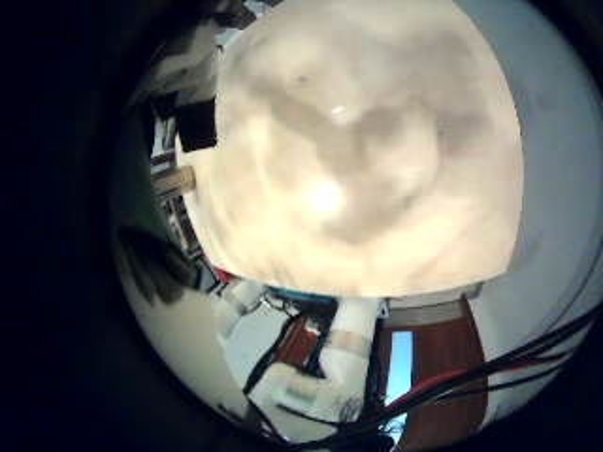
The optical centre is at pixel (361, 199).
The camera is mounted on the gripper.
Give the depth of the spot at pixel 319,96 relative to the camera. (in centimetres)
15.6 centimeters
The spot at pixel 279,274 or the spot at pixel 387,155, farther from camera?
the spot at pixel 279,274
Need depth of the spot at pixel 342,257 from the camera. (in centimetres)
22.8 centimeters
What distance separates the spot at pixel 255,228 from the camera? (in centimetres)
25.7 centimeters
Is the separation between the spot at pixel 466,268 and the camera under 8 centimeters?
no
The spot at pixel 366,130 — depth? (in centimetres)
16.0 centimeters
